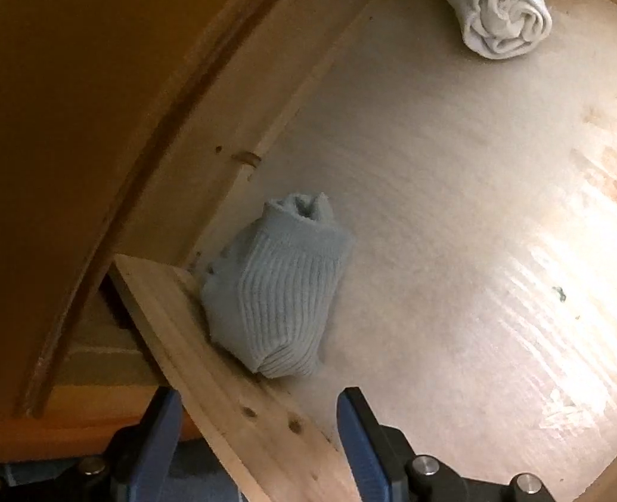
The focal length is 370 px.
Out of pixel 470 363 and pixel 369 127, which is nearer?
pixel 470 363

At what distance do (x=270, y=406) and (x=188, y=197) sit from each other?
13.6 centimetres

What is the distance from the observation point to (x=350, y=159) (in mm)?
210

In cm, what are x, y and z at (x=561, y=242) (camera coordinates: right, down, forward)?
(12.3, -0.8, 14.6)

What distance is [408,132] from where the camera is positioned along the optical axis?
197 millimetres

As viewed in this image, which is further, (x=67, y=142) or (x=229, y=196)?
(x=229, y=196)

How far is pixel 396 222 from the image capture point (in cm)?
18.9

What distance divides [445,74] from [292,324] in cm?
17.0

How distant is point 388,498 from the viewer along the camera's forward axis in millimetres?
66

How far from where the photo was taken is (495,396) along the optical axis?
0.472 ft

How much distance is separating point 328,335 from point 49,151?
16.1 cm

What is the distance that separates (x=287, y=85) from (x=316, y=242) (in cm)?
11.8

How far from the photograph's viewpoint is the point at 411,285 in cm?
17.7

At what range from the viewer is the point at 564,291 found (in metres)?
0.140

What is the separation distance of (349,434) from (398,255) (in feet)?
0.344

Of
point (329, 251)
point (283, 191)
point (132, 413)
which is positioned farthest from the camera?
point (283, 191)

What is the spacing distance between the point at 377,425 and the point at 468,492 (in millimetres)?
33

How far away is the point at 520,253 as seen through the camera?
0.509 ft

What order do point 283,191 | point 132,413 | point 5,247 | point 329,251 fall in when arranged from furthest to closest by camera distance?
point 283,191, point 329,251, point 132,413, point 5,247

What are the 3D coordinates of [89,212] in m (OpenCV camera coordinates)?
(-0.049, -0.010, 0.072)

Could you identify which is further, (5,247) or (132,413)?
(132,413)

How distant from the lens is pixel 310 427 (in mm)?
173

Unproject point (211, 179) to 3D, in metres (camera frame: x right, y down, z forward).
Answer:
(-0.061, -0.047, 0.227)
